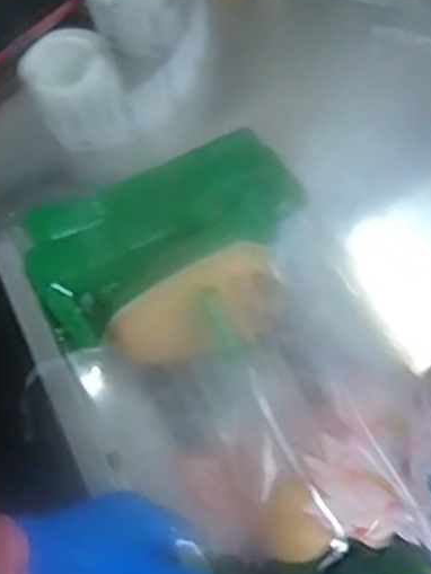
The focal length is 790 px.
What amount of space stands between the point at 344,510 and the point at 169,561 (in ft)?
0.36

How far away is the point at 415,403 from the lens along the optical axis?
552 millimetres

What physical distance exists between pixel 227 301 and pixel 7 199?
0.26 metres

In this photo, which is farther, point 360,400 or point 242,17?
point 242,17

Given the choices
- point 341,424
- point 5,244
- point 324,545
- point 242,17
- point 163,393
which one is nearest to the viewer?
point 324,545

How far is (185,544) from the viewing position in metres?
0.48

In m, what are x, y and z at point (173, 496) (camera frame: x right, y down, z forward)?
(-0.027, 0.136, 0.537)

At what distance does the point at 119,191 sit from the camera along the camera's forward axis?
61.9 cm

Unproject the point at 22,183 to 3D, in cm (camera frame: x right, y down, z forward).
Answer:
(-16.2, -8.8, 66.6)

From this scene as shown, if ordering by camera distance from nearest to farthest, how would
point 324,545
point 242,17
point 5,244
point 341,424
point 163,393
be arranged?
1. point 324,545
2. point 341,424
3. point 163,393
4. point 5,244
5. point 242,17

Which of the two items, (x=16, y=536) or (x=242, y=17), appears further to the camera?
(x=242, y=17)

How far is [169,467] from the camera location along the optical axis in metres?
0.54

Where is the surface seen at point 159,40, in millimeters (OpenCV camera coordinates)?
(-46, -204, 642)

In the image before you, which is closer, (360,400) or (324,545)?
(324,545)

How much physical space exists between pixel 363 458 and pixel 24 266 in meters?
0.27

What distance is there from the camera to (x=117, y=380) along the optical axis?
1.841 feet

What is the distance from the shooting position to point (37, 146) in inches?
26.18

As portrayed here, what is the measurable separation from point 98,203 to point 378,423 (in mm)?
265

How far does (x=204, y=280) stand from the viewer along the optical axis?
514 millimetres

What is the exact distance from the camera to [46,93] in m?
0.61

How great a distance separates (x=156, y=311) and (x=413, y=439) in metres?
0.19

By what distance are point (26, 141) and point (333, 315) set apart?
29.6cm

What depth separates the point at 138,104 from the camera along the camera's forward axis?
1.994 ft
